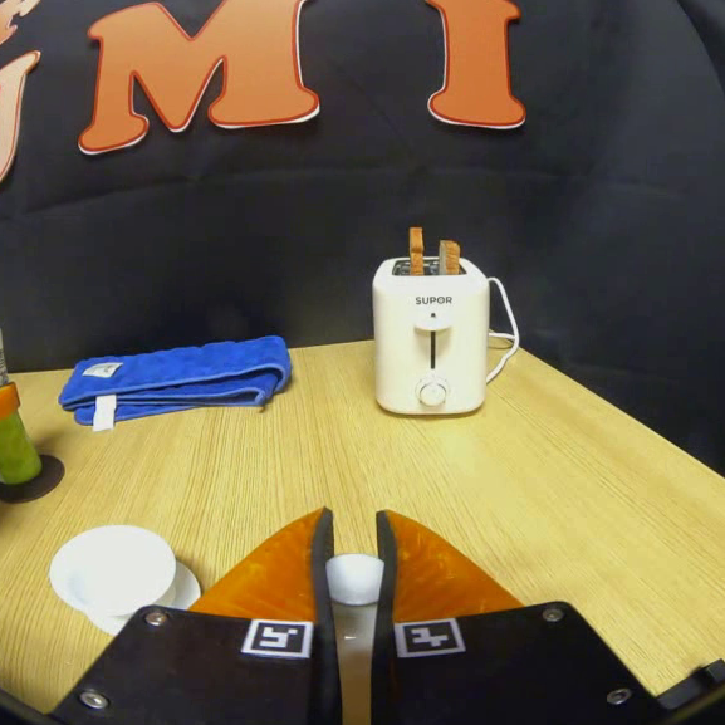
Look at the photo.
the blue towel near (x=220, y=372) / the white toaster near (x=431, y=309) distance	31 centimeters
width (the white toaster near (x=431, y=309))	12 centimeters
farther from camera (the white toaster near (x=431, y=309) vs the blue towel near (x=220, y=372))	The blue towel
